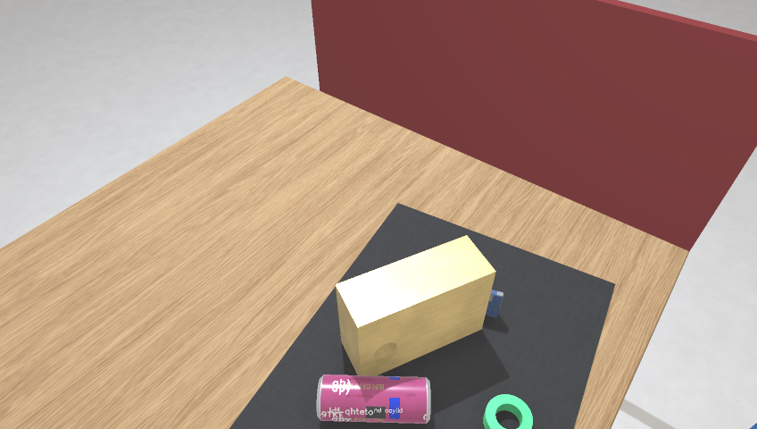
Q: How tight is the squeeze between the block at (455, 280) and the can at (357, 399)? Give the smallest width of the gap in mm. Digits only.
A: 7
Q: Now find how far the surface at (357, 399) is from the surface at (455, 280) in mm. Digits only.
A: 182
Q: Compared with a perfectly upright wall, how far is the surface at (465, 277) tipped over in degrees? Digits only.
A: 89
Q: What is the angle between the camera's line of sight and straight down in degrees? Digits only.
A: 45
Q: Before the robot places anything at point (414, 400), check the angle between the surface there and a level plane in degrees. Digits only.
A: 28
